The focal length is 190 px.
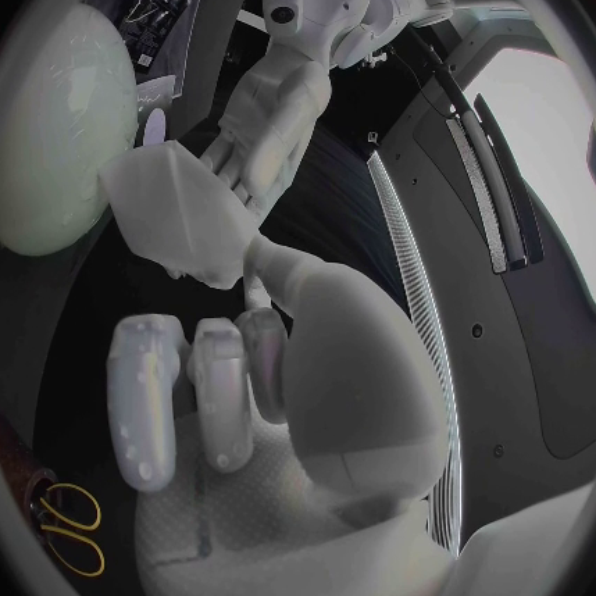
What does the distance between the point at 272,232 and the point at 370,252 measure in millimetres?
957

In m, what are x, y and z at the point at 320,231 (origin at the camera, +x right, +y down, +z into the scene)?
(0.152, -0.365, 1.246)

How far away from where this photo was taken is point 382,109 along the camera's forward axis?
7.768ft

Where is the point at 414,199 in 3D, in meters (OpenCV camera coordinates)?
(1.426, -0.970, 1.922)

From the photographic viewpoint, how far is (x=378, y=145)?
2818 mm

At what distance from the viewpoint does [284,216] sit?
3.616 ft

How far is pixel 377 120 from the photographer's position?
2.52m

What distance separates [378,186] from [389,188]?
208 millimetres

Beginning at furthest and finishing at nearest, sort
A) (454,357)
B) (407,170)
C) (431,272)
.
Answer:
(407,170), (431,272), (454,357)

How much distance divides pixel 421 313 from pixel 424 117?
232.0 cm

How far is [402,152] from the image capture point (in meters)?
2.23

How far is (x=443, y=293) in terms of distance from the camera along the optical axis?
1402mm

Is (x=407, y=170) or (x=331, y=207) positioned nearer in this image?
(x=331, y=207)

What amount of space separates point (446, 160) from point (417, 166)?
456mm

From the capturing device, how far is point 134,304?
48.1 cm

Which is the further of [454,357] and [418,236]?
[418,236]

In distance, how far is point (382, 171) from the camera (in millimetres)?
2526

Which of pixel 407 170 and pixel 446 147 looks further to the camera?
pixel 407 170

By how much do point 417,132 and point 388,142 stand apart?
2.175ft

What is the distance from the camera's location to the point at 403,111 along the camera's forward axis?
2284mm

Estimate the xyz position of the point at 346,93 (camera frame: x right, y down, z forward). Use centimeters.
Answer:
(79.6, -267.0, 231.6)

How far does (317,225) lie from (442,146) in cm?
194.2

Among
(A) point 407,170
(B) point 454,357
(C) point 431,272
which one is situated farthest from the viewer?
(A) point 407,170
